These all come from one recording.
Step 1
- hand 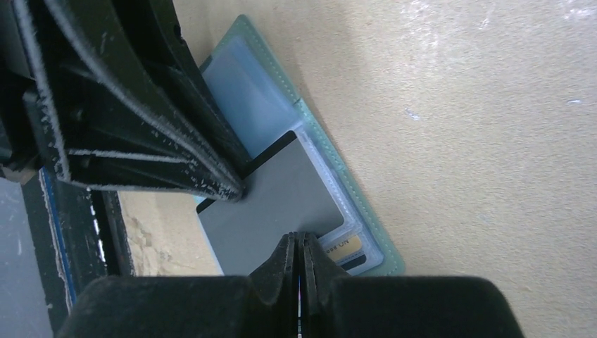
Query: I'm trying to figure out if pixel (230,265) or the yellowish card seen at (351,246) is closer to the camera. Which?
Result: the yellowish card seen at (351,246)
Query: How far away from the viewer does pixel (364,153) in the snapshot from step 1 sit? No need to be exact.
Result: roughly 15cm
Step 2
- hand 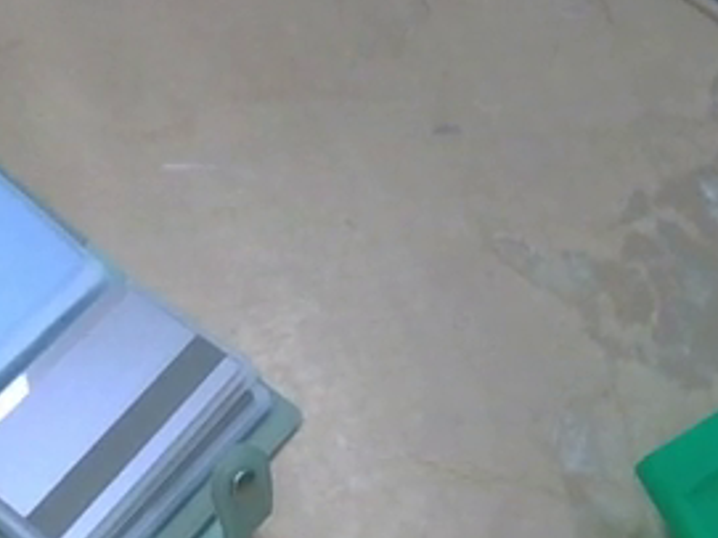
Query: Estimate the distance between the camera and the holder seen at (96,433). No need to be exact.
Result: roughly 36cm
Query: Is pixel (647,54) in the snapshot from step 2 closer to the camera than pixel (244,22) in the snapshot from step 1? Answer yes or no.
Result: no
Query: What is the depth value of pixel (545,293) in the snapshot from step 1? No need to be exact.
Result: roughly 12cm
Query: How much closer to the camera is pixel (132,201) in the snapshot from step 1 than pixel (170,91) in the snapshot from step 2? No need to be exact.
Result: 22cm
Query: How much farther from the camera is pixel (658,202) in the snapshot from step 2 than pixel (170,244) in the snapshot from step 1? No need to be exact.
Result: 25cm
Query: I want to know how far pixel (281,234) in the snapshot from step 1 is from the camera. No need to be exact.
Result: roughly 17cm
